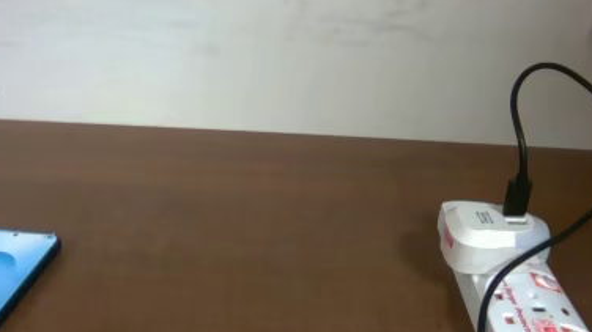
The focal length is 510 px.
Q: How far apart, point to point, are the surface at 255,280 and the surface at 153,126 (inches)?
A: 12.5 inches.
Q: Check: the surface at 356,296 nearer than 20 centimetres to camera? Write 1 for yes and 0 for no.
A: 0
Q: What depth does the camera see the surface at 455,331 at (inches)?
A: 13.5 inches.
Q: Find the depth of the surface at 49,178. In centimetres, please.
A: 49.6 centimetres.
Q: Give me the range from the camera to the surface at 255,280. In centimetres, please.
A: 37.6 centimetres.
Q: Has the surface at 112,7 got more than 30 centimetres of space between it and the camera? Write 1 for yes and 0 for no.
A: 1
